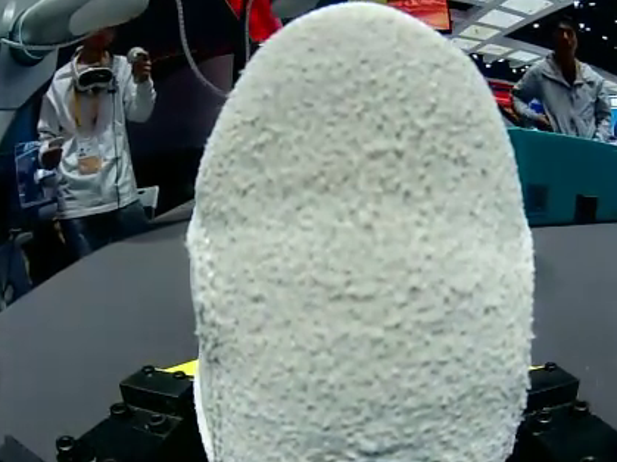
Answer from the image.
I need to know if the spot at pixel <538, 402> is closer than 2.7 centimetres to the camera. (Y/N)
N
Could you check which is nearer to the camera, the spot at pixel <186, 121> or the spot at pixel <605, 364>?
the spot at pixel <605, 364>
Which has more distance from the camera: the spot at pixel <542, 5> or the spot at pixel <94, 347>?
the spot at pixel <542, 5>
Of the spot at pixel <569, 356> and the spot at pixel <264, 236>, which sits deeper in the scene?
the spot at pixel <569, 356>
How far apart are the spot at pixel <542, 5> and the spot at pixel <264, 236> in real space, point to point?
approximately 649.5 centimetres
